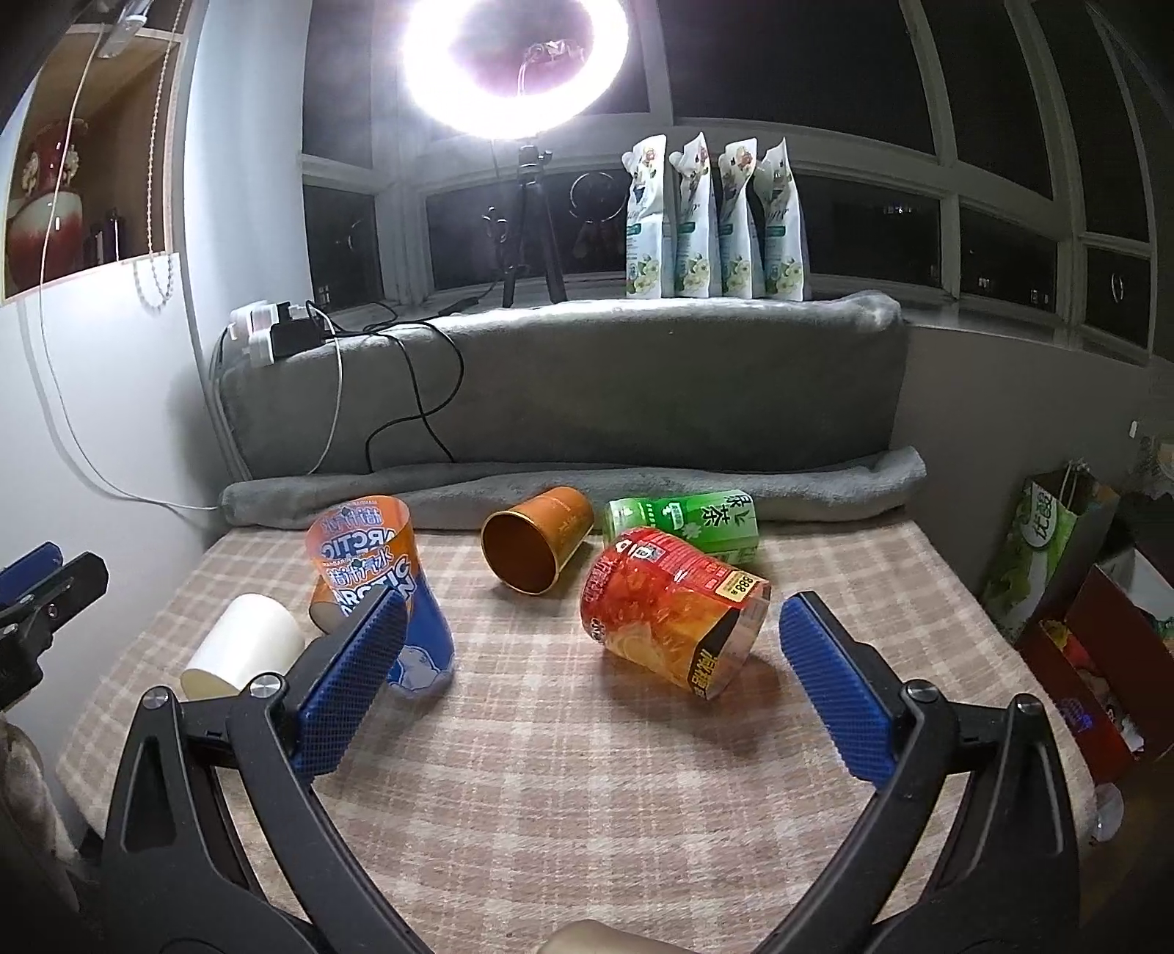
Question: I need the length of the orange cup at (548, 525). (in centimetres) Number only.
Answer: 9.6

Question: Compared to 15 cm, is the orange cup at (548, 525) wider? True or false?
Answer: False.

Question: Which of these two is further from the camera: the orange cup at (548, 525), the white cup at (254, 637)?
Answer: orange cup

